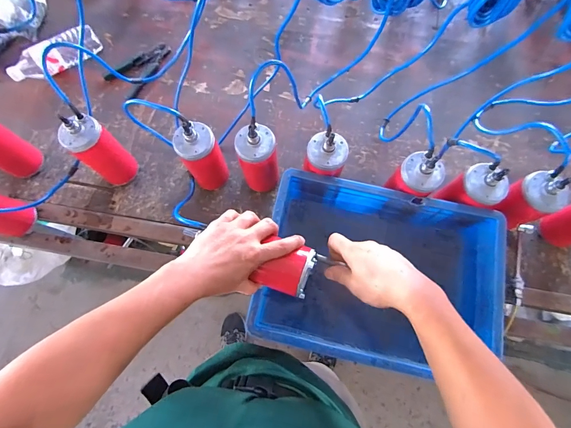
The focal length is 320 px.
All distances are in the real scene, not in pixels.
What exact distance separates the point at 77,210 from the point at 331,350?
625mm

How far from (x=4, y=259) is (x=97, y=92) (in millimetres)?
811

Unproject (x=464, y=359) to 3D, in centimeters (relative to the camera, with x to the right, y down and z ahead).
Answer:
(18.7, 15.3, 33.0)

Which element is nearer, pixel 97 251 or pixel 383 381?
pixel 97 251

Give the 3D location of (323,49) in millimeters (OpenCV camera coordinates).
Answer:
(101, -431, 826)

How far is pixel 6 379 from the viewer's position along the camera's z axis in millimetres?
294

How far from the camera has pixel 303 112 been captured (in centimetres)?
77.7

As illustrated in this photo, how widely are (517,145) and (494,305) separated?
435 millimetres

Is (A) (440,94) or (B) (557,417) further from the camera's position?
(B) (557,417)

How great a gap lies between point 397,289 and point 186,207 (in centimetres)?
50.6

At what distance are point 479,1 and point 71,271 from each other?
1.66 m

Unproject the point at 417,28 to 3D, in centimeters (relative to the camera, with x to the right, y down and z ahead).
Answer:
(35.6, -49.9, 84.9)

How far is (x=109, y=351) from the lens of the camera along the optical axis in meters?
0.33

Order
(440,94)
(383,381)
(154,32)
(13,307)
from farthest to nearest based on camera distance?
1. (13,307)
2. (383,381)
3. (154,32)
4. (440,94)

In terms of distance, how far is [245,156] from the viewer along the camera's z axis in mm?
562

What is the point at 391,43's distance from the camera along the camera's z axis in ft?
2.62

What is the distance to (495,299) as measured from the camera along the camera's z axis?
1.683 feet

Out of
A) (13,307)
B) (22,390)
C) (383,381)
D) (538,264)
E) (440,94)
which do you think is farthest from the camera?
(13,307)

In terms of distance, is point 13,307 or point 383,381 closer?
point 383,381

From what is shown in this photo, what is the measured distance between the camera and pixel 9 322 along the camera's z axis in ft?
4.80

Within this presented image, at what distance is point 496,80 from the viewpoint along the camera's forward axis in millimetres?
813

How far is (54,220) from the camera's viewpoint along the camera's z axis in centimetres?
71.2

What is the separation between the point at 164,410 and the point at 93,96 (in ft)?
2.43
